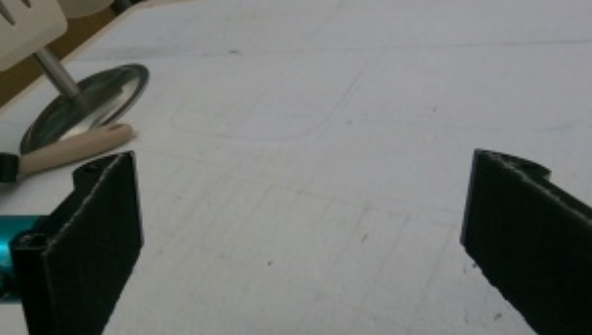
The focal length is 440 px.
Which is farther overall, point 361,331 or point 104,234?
point 361,331

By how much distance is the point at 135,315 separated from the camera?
210 millimetres

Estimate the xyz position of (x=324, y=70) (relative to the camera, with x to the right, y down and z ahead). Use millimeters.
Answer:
(19, -69, 313)

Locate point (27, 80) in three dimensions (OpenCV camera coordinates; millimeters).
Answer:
(-1140, -372, 1768)

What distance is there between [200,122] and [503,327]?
0.236 m

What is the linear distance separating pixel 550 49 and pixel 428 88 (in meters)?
0.063

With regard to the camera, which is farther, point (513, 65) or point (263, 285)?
point (513, 65)

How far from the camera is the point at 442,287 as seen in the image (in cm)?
17.0

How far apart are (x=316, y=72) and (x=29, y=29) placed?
9.18 inches

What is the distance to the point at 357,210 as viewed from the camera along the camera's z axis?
0.211 metres

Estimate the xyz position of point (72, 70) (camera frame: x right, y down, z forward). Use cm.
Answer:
(-29.0, -12.7, 54.5)

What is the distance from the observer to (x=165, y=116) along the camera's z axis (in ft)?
1.151

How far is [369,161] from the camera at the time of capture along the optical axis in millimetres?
231

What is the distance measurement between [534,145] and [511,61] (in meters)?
0.067

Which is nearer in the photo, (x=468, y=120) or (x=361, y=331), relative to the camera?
(x=361, y=331)

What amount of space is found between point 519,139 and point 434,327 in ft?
0.324

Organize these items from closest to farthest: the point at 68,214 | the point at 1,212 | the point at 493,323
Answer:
the point at 68,214
the point at 493,323
the point at 1,212

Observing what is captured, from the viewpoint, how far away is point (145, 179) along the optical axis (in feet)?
0.964

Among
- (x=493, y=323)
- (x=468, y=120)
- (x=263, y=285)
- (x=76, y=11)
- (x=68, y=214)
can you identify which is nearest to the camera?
(x=68, y=214)

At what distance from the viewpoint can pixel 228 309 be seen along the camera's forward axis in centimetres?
19.4

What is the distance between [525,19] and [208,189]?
0.213 meters

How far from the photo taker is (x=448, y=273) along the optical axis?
0.173 metres

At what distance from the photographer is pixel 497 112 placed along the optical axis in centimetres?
22.5
